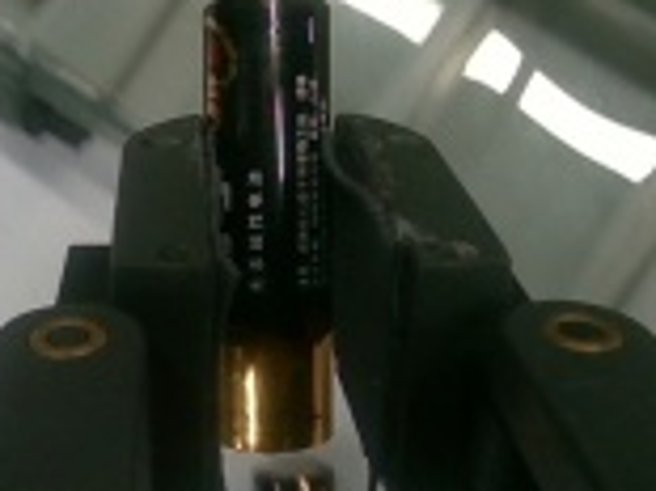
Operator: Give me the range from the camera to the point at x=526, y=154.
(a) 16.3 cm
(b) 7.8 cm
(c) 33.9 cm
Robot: a
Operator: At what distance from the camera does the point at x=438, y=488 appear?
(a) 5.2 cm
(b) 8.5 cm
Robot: b
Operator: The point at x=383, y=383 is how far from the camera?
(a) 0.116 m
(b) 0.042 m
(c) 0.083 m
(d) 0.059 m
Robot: c
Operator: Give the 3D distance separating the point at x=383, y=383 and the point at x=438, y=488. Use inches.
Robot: 0.4 in.
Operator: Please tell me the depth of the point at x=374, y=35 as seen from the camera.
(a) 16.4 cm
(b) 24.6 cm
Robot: a
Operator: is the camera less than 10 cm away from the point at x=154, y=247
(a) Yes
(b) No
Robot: a
